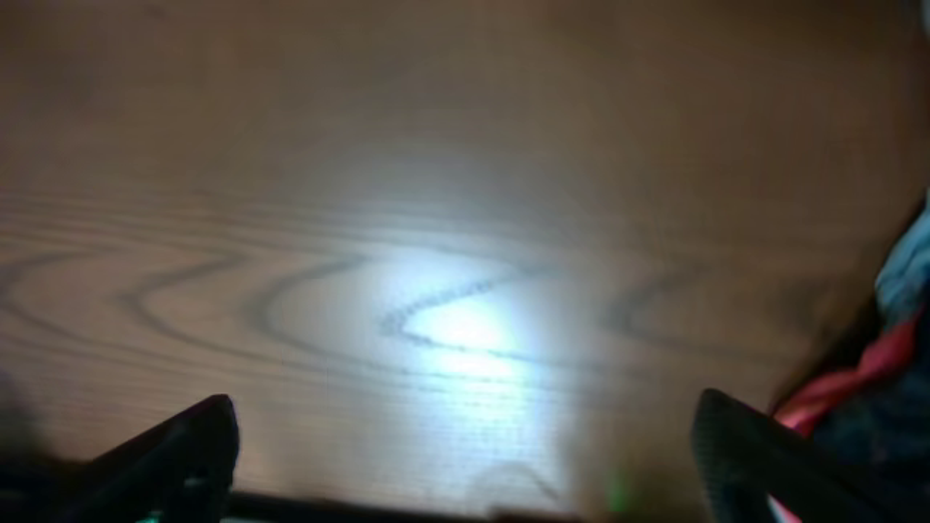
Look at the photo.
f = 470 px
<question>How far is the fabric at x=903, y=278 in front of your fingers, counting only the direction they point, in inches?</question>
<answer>The approach depth from the fingertips to the fabric at x=903, y=278 is about 5.5 in.</answer>
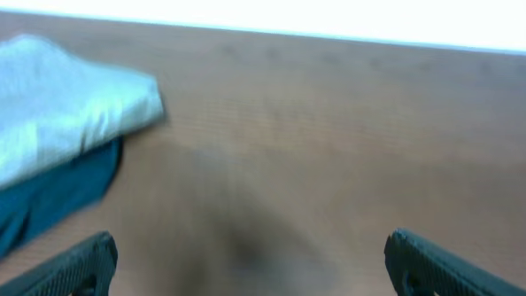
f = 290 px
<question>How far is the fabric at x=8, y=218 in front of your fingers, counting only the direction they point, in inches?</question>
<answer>The approach depth from the fingertips to the fabric at x=8, y=218 is about 5.0 in.</answer>
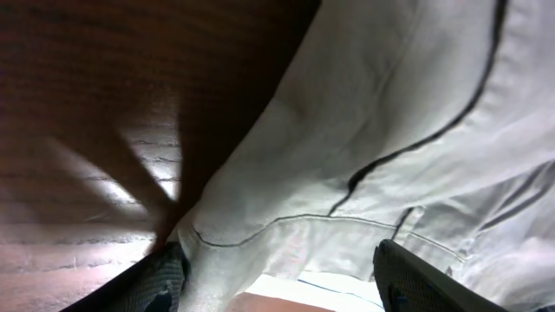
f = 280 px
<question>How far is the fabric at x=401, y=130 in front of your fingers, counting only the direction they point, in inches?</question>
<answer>The approach depth from the fingertips to the fabric at x=401, y=130 is about 0.6 in.</answer>
